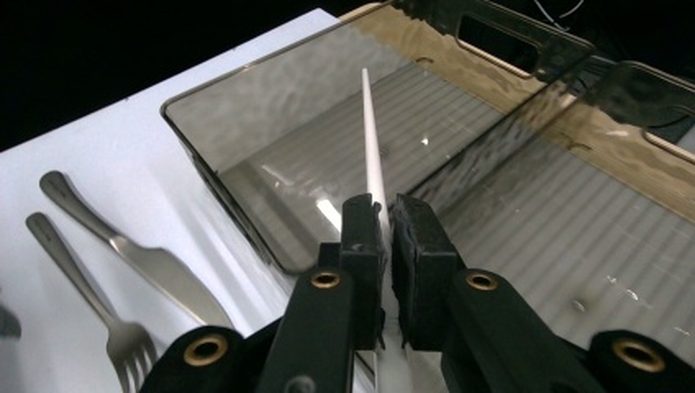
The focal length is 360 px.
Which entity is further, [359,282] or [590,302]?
[590,302]

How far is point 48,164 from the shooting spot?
30.7 centimetres

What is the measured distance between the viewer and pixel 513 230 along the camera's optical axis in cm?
24.6

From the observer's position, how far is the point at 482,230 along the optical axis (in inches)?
9.73

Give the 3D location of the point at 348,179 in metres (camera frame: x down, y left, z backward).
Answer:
(-0.013, -0.001, -0.280)

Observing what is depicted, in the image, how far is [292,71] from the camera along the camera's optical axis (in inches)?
10.97

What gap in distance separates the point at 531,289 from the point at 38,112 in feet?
1.525

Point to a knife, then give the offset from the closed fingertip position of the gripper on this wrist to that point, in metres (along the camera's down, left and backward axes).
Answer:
(138, 252), offset (0.034, 0.156, -0.138)

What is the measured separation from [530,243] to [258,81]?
224mm

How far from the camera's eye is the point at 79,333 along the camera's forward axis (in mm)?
223

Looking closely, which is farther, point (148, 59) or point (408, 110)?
point (148, 59)

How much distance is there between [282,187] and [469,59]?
0.697 feet

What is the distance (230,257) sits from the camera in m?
0.248

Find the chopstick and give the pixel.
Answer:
(371, 140)

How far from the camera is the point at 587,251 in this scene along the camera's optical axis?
0.768 ft

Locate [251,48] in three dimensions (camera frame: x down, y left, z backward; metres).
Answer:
(-0.167, 0.107, -0.399)

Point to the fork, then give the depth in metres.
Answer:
(89, 287), 0.239 metres

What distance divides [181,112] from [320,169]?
4.26 inches

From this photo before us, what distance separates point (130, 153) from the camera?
31.1 cm

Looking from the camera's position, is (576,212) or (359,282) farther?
(576,212)
